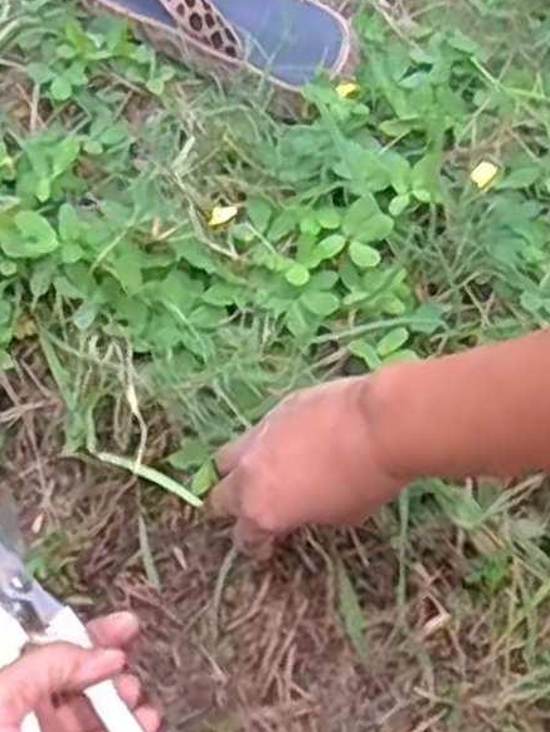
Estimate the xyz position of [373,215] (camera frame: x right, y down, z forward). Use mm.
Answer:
(59, -91, 601)

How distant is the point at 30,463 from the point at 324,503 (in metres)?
0.222

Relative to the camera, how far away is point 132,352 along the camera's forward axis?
0.583 metres

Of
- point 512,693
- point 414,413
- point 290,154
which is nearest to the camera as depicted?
point 414,413

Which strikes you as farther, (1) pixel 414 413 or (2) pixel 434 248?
(2) pixel 434 248

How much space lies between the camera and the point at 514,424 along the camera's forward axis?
39.2 centimetres

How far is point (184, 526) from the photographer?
0.626m

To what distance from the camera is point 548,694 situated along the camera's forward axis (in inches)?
22.82

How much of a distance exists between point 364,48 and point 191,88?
12.4 cm

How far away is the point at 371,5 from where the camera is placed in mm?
709

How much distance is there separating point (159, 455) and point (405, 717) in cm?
20.9

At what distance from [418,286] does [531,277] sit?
7.1 cm

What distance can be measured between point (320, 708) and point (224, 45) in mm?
416

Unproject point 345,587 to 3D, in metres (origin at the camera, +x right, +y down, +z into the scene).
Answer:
(0.040, 0.126, 0.586)

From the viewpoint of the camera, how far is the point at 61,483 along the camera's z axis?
62.5 cm

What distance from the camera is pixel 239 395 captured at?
1.851 ft

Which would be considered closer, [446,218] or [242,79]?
[446,218]

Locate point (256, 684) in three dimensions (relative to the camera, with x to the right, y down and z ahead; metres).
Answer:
(-0.011, 0.185, 0.602)

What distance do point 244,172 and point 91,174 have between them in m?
0.112

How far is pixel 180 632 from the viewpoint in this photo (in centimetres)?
60.7

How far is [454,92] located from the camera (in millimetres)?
661

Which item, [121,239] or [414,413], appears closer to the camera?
[414,413]

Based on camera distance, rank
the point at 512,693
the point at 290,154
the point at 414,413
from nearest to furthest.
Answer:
the point at 414,413, the point at 512,693, the point at 290,154
